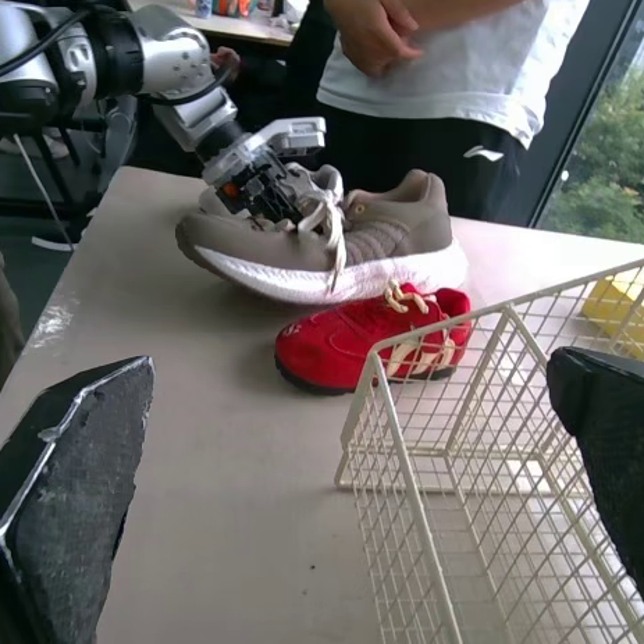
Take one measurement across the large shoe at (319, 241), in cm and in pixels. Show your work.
Real size ~ 8.3 cm
Edge pixels: (312, 200), (331, 301)
Apparent size = sqrt((331 - 312)**2 + (301 - 200)**2) = 103 px
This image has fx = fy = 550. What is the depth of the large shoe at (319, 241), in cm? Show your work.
Distance from the camera = focal length * real size / apparent size = 550 * 8.3 / 103 = 44.3 cm
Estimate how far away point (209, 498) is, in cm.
30.6
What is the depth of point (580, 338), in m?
0.493
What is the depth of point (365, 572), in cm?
28.5
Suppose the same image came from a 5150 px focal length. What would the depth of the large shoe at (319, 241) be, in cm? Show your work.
Distance from the camera = focal length * real size / apparent size = 5150 * 8.3 / 103 = 415.0 cm
